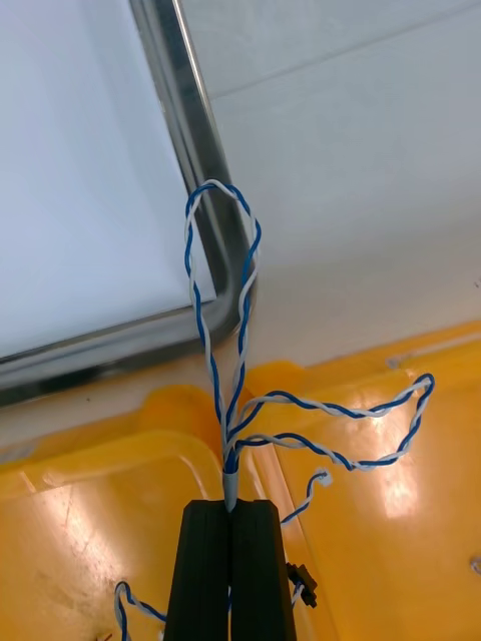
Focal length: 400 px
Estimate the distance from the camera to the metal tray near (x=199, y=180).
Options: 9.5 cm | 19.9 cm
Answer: 19.9 cm
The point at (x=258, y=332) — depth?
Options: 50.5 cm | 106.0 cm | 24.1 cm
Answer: 24.1 cm
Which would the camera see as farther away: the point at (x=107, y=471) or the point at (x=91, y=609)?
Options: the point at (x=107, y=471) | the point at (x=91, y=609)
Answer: the point at (x=91, y=609)
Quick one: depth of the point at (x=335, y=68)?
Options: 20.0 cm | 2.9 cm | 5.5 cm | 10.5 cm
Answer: 20.0 cm
